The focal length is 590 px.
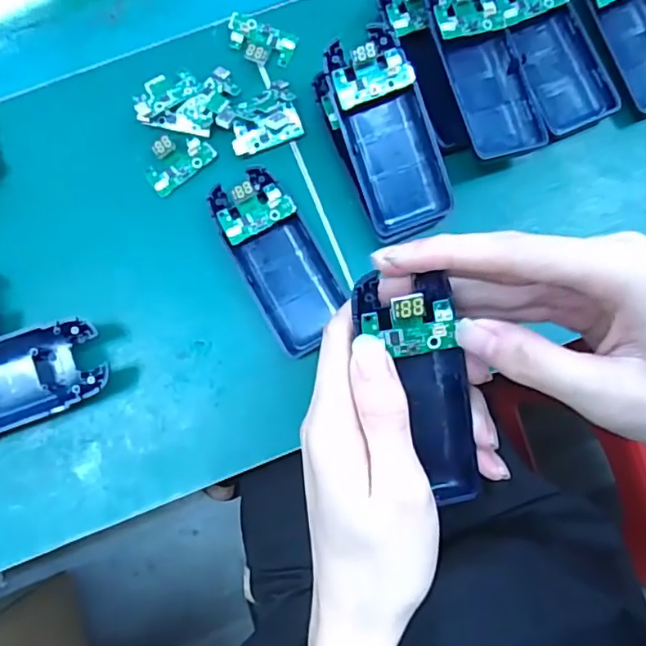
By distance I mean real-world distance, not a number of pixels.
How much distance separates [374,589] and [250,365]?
140mm

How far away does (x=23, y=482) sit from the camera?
323mm

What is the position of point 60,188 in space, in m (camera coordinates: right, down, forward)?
(-0.151, -0.077, 0.342)

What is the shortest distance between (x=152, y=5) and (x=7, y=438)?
0.877 feet

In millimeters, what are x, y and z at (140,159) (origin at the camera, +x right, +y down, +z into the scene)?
(-104, -94, 339)

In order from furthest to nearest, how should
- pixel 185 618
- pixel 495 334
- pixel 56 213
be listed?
pixel 185 618 → pixel 56 213 → pixel 495 334

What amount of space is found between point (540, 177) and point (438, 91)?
78 millimetres

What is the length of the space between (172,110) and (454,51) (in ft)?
0.53

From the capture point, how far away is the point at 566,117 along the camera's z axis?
35.1 centimetres

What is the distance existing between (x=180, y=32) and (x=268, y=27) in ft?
0.17

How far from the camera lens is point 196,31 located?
0.35 metres

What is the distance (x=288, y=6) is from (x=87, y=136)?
0.464 feet

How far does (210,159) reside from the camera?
339 mm

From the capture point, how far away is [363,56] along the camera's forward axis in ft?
0.99

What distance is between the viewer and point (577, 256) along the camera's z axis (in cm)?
21.0

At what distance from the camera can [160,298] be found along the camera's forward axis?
1.097 feet

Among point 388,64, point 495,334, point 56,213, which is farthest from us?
point 56,213

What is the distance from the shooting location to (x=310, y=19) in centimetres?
35.4

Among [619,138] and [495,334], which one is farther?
[619,138]

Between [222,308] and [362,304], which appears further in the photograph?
[222,308]

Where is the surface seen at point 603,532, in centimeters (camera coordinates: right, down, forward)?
(23.1, 17.3, 48.9)

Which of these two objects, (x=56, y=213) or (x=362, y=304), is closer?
(x=362, y=304)

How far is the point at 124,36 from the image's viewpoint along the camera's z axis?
353 mm
